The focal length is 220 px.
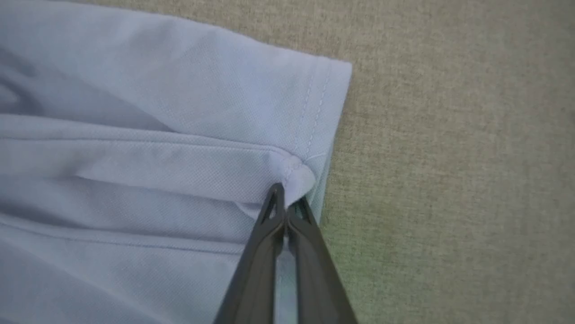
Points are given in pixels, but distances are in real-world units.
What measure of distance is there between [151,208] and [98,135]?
40mm

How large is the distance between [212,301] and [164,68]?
109mm

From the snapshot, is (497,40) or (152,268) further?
(497,40)

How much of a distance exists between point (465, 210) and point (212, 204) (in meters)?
0.130

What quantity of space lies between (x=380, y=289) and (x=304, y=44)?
132 millimetres

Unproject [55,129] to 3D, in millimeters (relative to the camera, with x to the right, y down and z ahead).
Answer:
(-105, -14, 96)

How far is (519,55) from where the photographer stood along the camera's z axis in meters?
0.130

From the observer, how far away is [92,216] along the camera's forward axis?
99mm

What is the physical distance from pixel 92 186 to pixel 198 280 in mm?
66

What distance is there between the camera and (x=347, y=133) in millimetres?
113

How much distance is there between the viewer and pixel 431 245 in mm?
112

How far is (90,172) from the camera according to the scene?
97mm

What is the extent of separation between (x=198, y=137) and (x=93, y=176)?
50 millimetres

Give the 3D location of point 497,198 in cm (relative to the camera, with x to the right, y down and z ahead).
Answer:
(11.5, 2.1, 11.7)

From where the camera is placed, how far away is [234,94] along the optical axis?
104 millimetres

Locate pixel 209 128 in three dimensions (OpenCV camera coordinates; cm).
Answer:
(-3.6, -1.5, 10.3)

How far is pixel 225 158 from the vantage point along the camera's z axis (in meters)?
0.100

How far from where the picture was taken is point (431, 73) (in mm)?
121

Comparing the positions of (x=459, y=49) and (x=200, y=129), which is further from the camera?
(x=459, y=49)

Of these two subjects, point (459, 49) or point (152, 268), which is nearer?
point (152, 268)

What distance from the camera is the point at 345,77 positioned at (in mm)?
107
